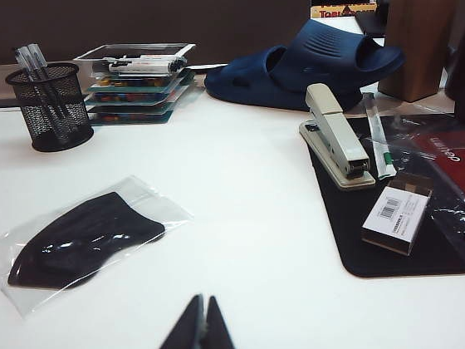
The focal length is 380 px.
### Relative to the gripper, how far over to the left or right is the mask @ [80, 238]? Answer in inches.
5.5 in to the left.

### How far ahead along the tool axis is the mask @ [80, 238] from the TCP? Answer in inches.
Roughly 7.6 in.

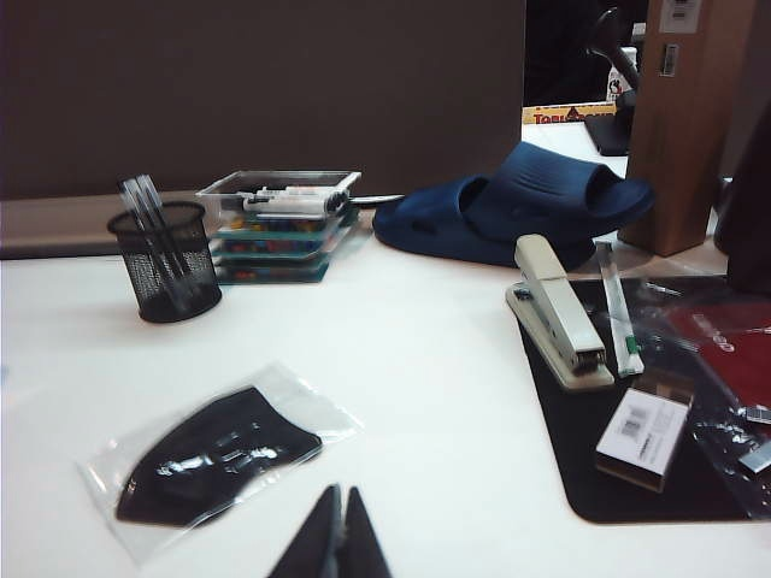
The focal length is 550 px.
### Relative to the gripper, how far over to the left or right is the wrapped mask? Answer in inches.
4.5 in to the left.

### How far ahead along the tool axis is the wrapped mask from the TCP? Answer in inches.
Roughly 7.7 in.

